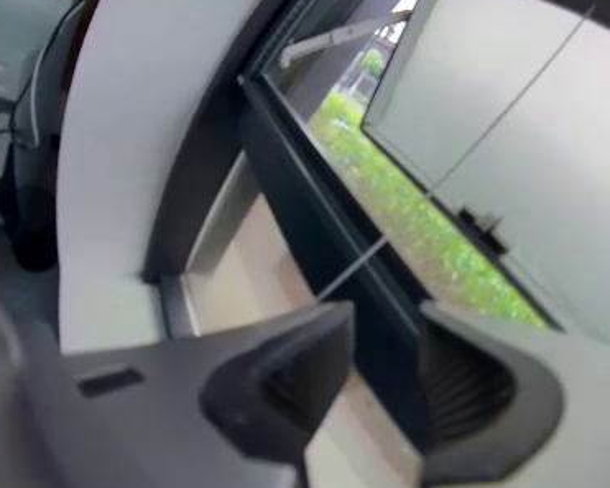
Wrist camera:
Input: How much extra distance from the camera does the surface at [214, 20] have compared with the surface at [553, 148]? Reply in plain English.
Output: Compared with the surface at [553, 148], the surface at [214, 20] is farther from the lens by 3.6 inches.
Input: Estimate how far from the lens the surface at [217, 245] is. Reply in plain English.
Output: The surface at [217, 245] has a depth from the camera of 32.7 inches.
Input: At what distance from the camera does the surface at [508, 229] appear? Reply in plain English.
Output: The depth at the surface at [508, 229] is 13.7 inches.
